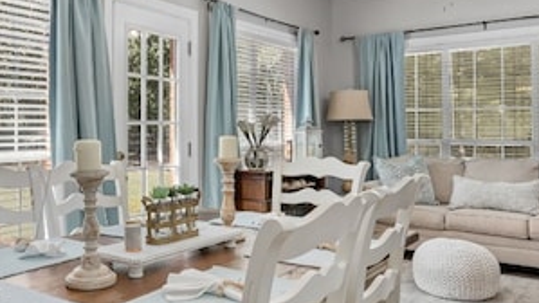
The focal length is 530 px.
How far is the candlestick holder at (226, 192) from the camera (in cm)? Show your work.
Edges: (227, 159), (226, 226)
Physical size ≈ 27.6 cm
Size in the image = √((227 − 226)² + (226 − 159)²) = 67 px
Depth = focal length × physical size ÷ size in the image = 530 × 27.6 ÷ 67 = 218.3 cm
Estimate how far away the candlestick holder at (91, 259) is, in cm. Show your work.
Edges: (80, 170), (91, 291)
Physical size ≈ 33.8 cm
Size in the image = √((91 − 80)² + (291 − 170)²) = 121 px
Depth = focal length × physical size ÷ size in the image = 530 × 33.8 ÷ 121 = 148.0 cm
